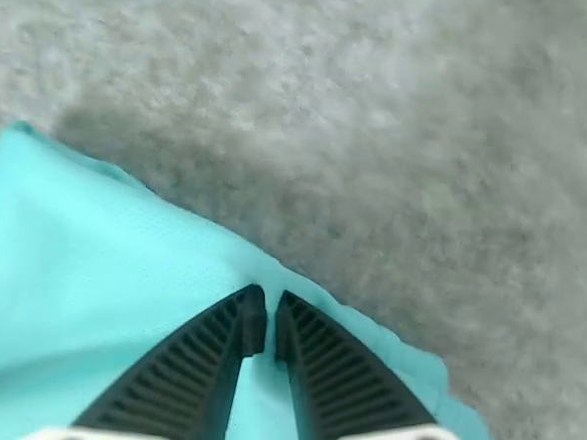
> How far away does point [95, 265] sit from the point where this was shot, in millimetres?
Depth: 134 mm.
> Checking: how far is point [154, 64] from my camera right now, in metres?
Its depth is about 0.141 m.
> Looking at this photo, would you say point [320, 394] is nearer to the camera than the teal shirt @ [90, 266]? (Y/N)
Y
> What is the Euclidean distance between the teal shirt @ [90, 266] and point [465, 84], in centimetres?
I get 13.3 cm.
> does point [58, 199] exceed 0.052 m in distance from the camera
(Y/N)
Y
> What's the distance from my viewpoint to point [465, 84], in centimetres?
Its depth is about 15.0 cm.
